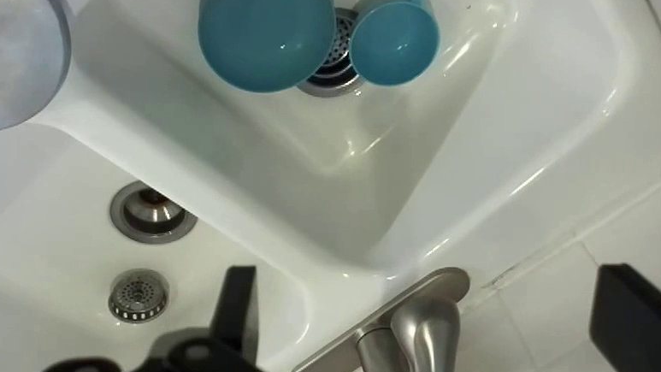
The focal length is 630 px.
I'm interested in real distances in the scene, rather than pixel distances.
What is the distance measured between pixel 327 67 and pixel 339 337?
0.32 meters

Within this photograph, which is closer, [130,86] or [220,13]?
[130,86]

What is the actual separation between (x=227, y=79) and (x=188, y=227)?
263mm

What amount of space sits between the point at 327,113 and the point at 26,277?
463 mm

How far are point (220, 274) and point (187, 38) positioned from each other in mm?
373

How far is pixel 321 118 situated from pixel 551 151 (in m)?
0.28

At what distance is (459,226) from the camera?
678 millimetres

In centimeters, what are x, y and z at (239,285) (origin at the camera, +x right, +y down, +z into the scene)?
(-2.1, 2.3, 14.2)

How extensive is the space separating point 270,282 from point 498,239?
0.31m

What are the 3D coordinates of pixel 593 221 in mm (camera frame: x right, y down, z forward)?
(291, 39, 703)

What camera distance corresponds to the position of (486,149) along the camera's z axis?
0.71 meters

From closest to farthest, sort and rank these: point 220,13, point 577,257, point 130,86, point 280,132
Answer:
1. point 130,86
2. point 220,13
3. point 577,257
4. point 280,132

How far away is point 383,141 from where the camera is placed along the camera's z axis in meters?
0.81

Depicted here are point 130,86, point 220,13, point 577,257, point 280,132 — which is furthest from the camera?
point 280,132

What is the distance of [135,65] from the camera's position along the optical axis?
2.000 ft

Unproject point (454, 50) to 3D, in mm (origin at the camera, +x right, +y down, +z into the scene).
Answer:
(148, -163, 766)

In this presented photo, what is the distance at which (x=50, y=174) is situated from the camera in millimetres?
762

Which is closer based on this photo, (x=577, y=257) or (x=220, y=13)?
(x=220, y=13)

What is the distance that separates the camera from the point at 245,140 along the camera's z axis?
0.72 metres

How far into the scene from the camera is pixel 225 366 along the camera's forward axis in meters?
0.11

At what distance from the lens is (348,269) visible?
2.317ft

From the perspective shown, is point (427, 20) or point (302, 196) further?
point (302, 196)

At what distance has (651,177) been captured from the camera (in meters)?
0.68
